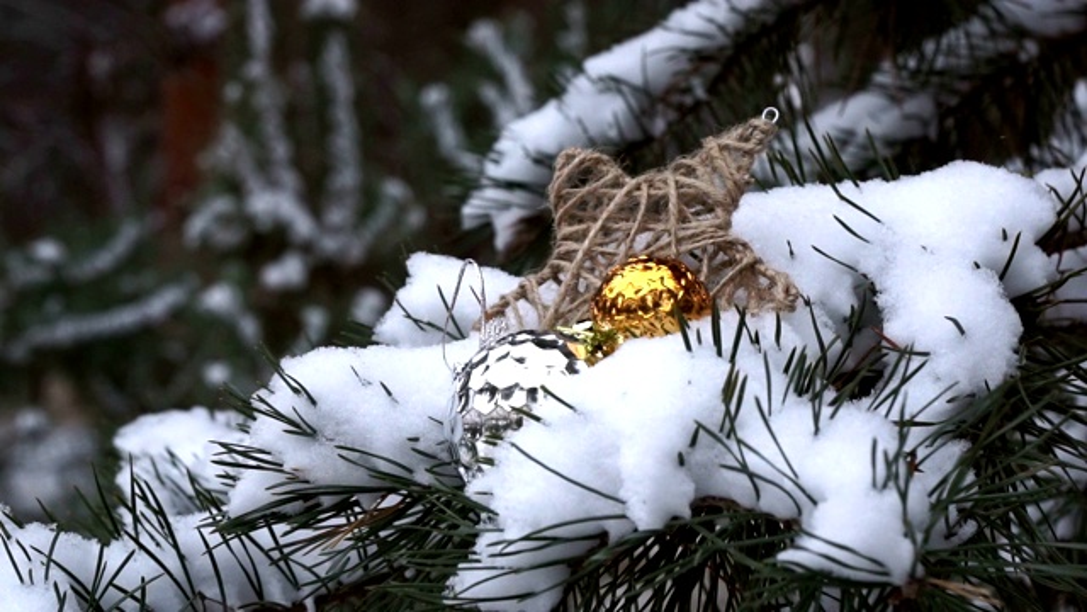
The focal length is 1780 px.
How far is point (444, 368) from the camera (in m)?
0.661
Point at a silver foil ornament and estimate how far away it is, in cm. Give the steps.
Position in the image: (503, 391)
Endpoints: (452, 454), (552, 332)
Span in the image = √((552 - 452)² + (454 - 332)²) = 158 px
True span ≈ 5.5 cm
Depth = focal length × true span / span in the image = 1780 × 5.5 / 158 = 62.0 cm
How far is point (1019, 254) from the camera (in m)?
0.637
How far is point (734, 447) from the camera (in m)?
0.556
